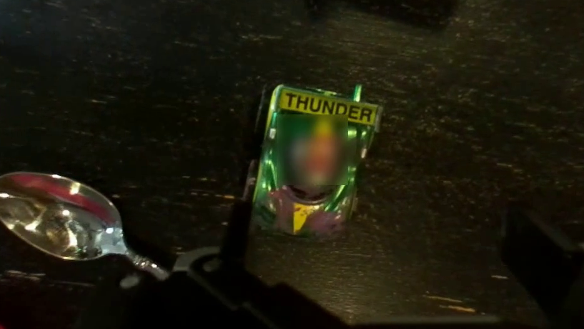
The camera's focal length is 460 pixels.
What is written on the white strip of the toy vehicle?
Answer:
The strip is actually yellow, not white, and it reads THUNDER.
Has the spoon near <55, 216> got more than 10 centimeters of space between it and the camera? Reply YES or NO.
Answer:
YES.
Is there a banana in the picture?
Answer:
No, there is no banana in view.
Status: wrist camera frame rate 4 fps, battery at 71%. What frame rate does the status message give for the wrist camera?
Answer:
The wrist camera's frame rate is 4 fps.
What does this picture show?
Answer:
A shiny green toy car with a yellow strip of lettering sits on a dark, scuffed surface near a metal spoon, with black gripper parts at the edges.
